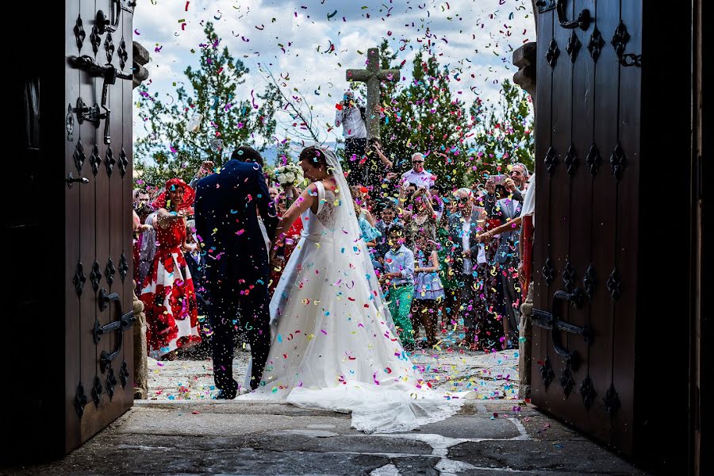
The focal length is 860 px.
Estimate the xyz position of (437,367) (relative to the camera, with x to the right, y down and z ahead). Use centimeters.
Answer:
(75, 121, 801)

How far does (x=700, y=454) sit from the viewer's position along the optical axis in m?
3.02

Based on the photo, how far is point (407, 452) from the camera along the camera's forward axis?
4172 mm

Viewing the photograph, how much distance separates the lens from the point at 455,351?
9.04 metres

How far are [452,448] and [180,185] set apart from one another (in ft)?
16.9

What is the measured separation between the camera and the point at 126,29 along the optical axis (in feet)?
16.4

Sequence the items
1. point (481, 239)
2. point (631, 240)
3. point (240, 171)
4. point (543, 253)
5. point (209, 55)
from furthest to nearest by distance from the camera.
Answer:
point (209, 55), point (481, 239), point (240, 171), point (543, 253), point (631, 240)

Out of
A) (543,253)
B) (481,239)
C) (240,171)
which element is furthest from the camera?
(481,239)

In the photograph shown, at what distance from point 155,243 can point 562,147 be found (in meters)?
5.20

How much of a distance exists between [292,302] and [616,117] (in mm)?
3191

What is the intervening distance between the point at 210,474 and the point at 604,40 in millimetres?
2692

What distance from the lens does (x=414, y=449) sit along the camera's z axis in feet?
13.9

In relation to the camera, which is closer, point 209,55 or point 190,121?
point 190,121

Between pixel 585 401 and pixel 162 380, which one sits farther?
pixel 162 380

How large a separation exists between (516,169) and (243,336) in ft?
11.8

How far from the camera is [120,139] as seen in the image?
15.9ft

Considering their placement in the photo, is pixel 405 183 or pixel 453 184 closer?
pixel 405 183

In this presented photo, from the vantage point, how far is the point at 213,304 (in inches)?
249

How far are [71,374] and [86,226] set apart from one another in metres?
0.73

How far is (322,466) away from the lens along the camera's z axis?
3848 millimetres

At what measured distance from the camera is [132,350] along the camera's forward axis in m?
5.08

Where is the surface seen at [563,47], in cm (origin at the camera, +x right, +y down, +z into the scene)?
(112, -103, 464)

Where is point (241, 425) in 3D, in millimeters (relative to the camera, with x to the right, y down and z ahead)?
(-636, 1034, 4730)
